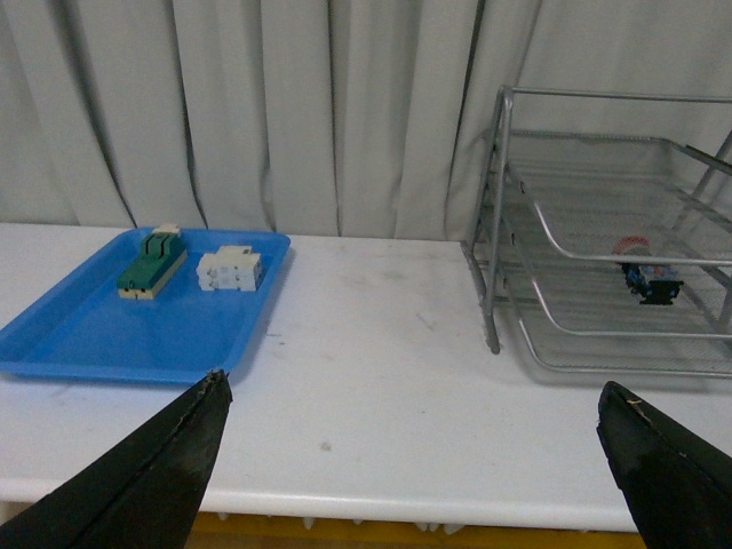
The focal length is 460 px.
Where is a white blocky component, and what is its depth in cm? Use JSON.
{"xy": [231, 270], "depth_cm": 58.2}
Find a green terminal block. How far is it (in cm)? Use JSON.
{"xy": [152, 265], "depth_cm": 59.7}
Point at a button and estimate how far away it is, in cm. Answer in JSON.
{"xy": [649, 278], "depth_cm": 50.5}
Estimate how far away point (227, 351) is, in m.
0.507
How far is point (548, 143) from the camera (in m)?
0.663
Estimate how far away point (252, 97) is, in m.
0.628
